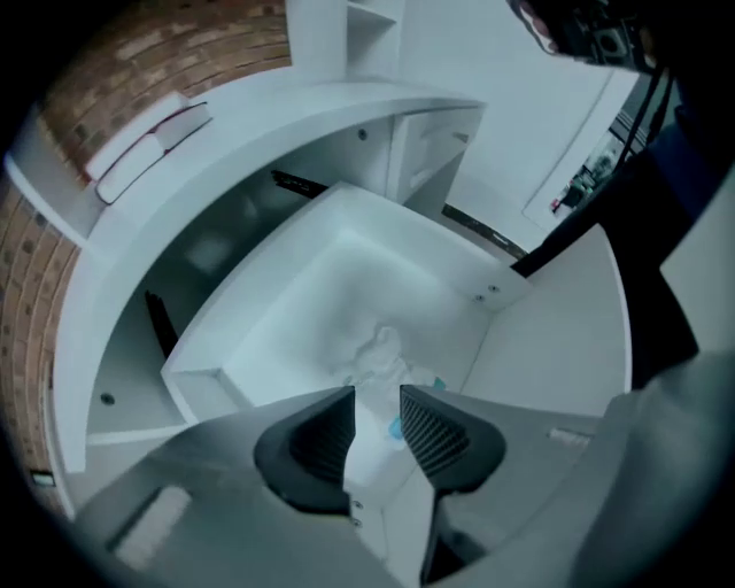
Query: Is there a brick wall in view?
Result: Yes, there is.
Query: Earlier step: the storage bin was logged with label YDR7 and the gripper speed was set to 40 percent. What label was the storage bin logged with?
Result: YDR7
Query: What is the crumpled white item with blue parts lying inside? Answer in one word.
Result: Drawer
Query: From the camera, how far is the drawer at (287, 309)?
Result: 0.251m.
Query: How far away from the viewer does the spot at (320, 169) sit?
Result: 0.262m.
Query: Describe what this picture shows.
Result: A gripper with two dark ridged fingers reaches over an open white drawer holding a crumpled white item with blue parts, with a white desk, a brick wall and part of a person in dark clothing around it.
